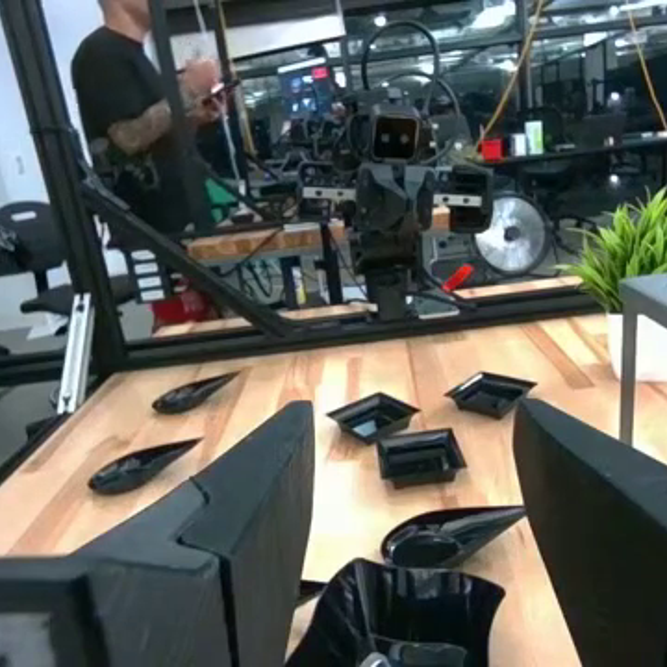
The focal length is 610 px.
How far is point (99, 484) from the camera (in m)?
0.488
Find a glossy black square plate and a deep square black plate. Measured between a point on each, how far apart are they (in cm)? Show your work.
Glossy black square plate: pixel (421, 460), depth ≈ 45.4 cm
Deep square black plate: pixel (371, 417), depth ≈ 53.5 cm
Gap in the image plane ≈ 4.3 cm
Depth gap = 53.5 - 45.4 = 8.1 cm
Distance = √(gap in the image plane² + depth gap²) = √(4.3² + 8.1²) = 9.2 cm
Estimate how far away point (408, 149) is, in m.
0.566
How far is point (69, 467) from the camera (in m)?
0.536
